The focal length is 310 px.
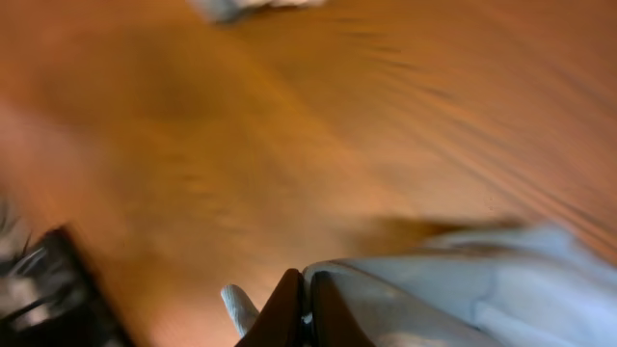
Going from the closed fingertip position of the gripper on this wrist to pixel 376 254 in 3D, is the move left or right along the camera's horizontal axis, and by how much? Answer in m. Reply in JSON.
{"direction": "right", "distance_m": 0.077}

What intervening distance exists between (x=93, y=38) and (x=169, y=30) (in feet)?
0.438

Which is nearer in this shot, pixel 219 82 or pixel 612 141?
pixel 612 141

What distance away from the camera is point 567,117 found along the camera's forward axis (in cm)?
30.7

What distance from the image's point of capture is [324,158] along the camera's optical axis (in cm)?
36.4

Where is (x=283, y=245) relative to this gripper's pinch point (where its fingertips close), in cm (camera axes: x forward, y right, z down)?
(27.1, -2.5, 5.1)

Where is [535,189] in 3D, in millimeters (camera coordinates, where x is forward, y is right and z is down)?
(308, 229, 17)

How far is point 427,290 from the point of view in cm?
32.5

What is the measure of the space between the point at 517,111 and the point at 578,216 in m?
0.116

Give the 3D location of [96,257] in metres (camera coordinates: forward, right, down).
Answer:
(0.430, -0.290, 0.119)

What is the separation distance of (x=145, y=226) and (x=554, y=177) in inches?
18.81

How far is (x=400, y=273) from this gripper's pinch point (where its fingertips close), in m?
0.268

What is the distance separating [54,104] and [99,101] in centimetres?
8.7

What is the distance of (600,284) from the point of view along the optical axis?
0.290 metres

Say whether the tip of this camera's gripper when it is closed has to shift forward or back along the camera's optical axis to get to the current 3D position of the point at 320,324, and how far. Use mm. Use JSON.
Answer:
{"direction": "back", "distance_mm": 33}

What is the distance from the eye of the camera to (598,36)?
0.307 metres

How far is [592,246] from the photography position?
0.292 m

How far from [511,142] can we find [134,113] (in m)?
0.469

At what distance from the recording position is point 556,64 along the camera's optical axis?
0.313 metres

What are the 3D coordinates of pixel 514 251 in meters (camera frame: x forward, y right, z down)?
(0.310, 0.209, 0.079)

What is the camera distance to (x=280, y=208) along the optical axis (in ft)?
1.219

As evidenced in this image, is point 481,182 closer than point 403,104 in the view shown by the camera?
Yes

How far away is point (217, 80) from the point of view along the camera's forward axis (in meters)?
0.409

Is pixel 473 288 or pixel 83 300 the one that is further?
pixel 83 300

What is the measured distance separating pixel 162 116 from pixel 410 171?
1.079 ft
